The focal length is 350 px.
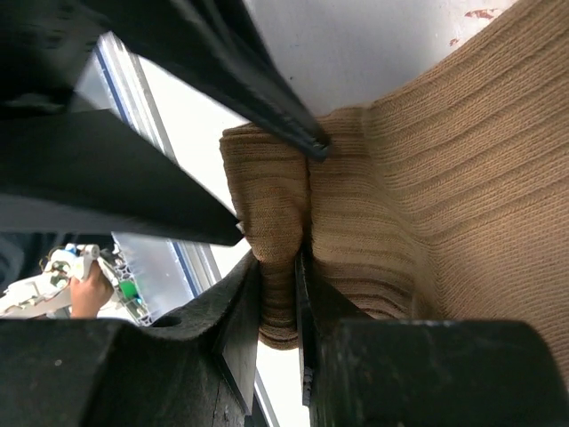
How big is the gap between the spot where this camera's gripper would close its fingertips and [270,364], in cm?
14.6

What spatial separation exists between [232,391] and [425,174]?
7.1 cm

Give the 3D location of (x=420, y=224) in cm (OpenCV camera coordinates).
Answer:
(3.4, 0.3, 9.3)

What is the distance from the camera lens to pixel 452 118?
79 mm

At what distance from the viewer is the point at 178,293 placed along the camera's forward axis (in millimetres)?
407

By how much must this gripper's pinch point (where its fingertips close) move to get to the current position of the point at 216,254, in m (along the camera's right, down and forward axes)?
(-0.051, 0.014, 0.114)

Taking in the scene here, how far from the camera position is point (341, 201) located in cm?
11.8

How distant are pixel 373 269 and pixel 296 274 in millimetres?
27

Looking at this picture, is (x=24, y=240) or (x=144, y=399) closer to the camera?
(x=144, y=399)

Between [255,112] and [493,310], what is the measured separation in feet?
0.253

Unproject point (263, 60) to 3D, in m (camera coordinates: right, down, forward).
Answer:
(-0.008, -0.045, 0.103)

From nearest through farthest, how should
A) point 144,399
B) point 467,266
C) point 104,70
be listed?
point 144,399, point 467,266, point 104,70

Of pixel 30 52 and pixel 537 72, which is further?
pixel 30 52

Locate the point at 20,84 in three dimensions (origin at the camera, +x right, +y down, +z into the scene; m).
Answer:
(-0.081, -0.038, 0.102)

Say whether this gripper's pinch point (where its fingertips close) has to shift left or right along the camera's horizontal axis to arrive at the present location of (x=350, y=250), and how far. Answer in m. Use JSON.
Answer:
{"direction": "right", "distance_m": 0.026}

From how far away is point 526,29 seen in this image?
0.066 m

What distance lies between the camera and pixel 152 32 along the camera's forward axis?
2.54 inches

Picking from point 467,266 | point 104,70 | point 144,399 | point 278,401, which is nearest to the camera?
point 144,399

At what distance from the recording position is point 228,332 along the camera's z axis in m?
0.078

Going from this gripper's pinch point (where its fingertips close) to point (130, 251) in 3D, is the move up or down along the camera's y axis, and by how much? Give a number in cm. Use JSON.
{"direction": "down", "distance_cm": 5.0}

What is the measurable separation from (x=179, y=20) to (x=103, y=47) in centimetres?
28.1

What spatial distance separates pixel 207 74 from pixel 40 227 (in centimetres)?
5.9

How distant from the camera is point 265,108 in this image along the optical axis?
0.278 feet

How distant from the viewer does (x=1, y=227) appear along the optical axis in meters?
0.085

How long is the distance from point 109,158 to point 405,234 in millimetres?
92

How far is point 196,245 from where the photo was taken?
292 mm
